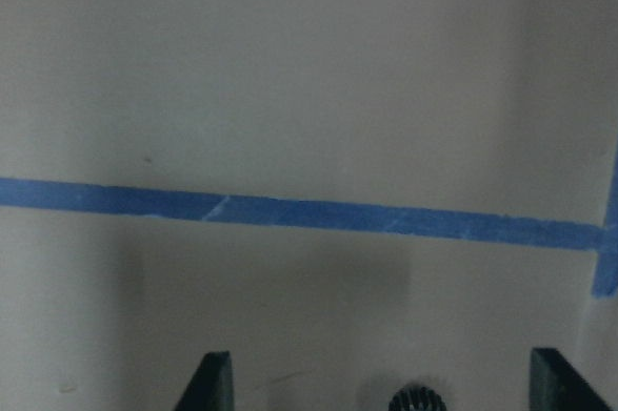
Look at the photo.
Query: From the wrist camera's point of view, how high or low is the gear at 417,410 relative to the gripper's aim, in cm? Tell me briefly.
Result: About 2.4 centimeters down.
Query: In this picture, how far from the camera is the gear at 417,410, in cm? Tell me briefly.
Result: 17.3 centimeters or so.
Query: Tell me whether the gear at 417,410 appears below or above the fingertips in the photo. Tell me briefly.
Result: In the photo, the gear at 417,410 is below the fingertips.
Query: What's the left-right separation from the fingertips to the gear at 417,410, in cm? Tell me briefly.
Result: That's 1.5 centimeters right.
